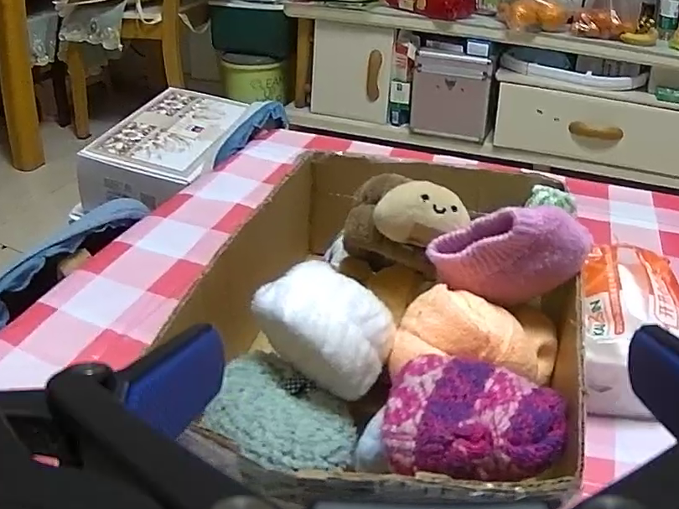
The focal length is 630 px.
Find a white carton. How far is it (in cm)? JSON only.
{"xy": [165, 142], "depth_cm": 71.8}
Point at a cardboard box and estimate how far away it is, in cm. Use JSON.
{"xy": [266, 221], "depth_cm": 40.5}
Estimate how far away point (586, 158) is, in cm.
154.8
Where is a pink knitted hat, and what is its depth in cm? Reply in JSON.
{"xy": [509, 255], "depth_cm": 32.1}
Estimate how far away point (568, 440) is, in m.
0.26
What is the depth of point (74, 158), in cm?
162.0
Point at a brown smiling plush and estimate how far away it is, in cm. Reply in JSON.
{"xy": [421, 209], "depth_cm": 34.3}
